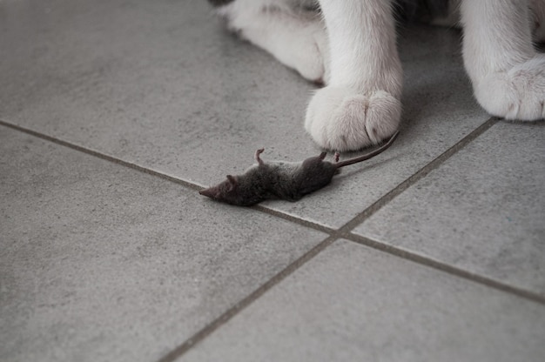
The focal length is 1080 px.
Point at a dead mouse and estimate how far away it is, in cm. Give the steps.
Location: (282, 178)
Edge pixels: (198, 192), (395, 137)
Span in pixels = √((395 − 198)² + (192 − 137)²) = 205 px
Actual span ≈ 9.5 cm
Distance = focal length × actual span ÷ span in pixels = 1080 × 9.5 ÷ 205 = 50.0 cm
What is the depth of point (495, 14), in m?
0.555
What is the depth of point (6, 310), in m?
0.449
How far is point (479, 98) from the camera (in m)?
0.558
